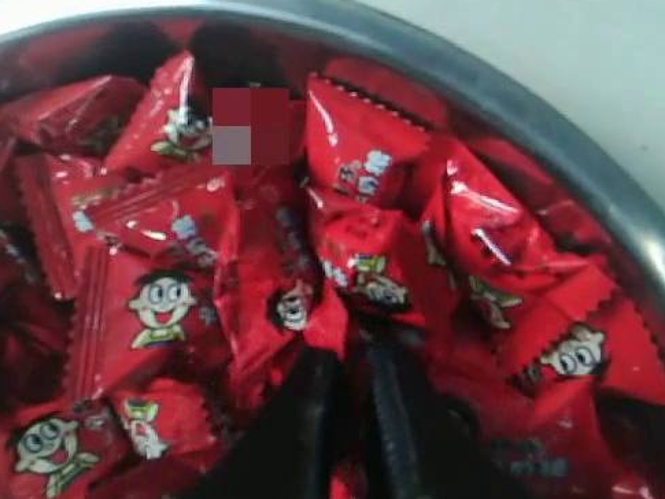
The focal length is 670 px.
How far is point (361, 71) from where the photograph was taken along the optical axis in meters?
0.124

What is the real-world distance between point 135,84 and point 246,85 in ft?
0.072

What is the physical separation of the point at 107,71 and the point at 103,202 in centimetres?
2.8

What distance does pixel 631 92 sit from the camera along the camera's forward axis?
0.459ft

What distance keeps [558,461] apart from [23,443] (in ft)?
0.333

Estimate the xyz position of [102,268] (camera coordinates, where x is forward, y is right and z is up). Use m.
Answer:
(0.139, -0.046, -0.004)

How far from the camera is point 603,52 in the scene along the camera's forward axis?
14.1 cm

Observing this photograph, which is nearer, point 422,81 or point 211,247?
point 422,81

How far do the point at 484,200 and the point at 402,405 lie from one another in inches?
1.88

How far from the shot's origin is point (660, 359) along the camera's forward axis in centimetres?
11.8

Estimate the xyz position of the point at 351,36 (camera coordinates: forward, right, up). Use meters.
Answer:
(0.116, 0.003, 0.037)

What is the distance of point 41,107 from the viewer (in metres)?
0.142

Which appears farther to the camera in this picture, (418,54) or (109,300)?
(109,300)

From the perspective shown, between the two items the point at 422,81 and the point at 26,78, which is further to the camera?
the point at 26,78

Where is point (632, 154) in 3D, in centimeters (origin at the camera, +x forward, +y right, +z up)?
(14.1, 6.3, 2.0)

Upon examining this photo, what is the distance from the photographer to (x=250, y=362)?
0.455 ft

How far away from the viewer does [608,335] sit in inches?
4.81

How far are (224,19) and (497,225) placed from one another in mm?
63

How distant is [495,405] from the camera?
0.127 m

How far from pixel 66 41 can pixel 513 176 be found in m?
0.091

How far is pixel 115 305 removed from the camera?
0.136m
